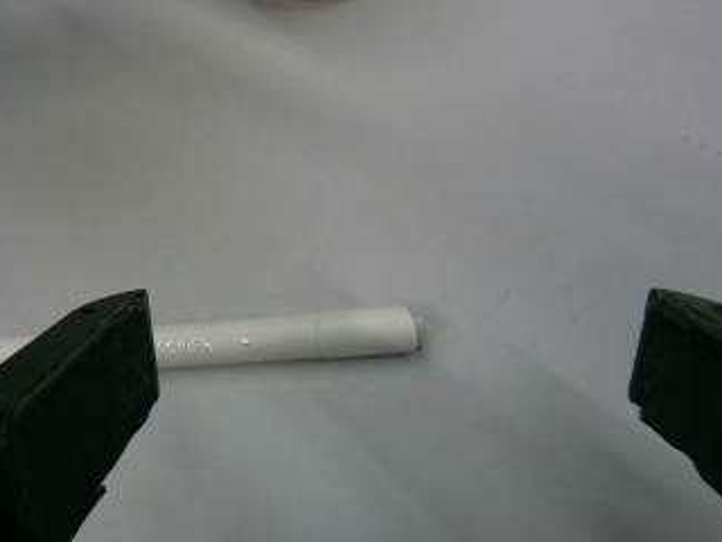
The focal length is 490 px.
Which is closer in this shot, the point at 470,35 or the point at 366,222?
the point at 366,222

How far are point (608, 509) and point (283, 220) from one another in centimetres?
12.3

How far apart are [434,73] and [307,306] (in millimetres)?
108

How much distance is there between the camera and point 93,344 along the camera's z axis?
0.229 feet

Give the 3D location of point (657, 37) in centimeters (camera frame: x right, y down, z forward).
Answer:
(10.9, -8.6, 18.3)

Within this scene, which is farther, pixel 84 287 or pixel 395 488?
pixel 84 287

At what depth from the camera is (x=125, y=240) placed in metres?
0.176

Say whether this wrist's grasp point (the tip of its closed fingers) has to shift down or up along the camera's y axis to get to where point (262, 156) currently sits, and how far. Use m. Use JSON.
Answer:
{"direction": "up", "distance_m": 0.052}

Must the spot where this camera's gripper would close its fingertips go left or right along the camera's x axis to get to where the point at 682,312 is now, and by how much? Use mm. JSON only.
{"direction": "right", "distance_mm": 44}

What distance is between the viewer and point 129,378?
7.9 cm

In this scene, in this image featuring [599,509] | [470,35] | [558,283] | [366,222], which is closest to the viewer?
[599,509]

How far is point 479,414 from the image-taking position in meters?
0.126

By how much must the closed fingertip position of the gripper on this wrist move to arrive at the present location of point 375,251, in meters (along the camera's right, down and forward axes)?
(-0.001, -0.015, 0.043)

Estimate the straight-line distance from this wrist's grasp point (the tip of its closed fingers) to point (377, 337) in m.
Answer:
0.021

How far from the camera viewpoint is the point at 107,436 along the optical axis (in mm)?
72

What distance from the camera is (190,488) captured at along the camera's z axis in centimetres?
12.7

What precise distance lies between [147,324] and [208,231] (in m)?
0.091

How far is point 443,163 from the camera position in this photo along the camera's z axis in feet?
0.555

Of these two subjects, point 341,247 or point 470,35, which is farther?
point 470,35

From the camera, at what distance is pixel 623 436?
11.8cm

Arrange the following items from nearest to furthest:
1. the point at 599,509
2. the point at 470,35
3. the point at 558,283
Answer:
the point at 599,509, the point at 558,283, the point at 470,35

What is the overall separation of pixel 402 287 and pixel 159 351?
73 mm

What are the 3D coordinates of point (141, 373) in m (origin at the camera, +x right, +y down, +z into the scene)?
(-0.037, 0.017, 0.082)

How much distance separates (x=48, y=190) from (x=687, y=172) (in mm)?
233

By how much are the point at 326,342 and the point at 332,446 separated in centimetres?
2.7

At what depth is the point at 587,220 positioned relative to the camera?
14.9 cm

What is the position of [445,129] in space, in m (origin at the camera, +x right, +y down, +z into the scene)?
(0.030, -0.051, 0.177)
